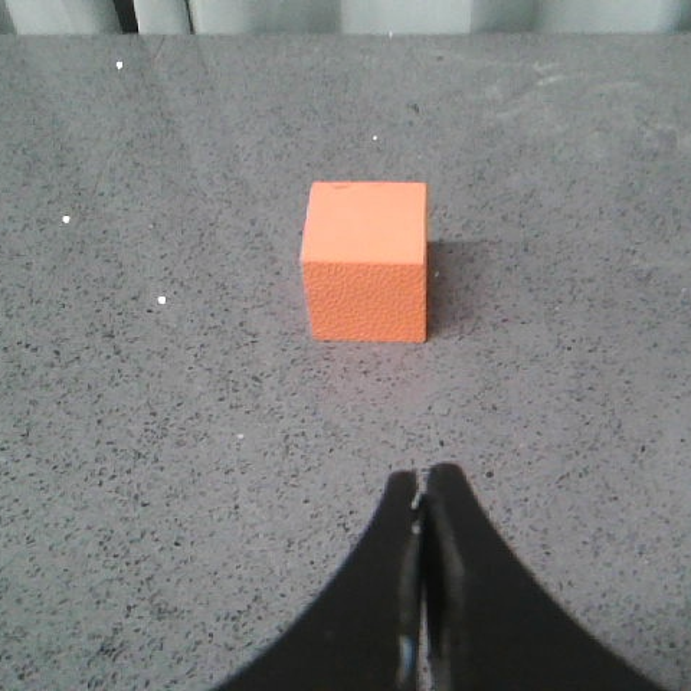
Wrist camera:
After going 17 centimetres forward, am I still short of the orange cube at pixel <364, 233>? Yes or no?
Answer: yes
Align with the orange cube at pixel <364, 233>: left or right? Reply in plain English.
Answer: In the photo, the orange cube at pixel <364, 233> is found to the left of the gripper.
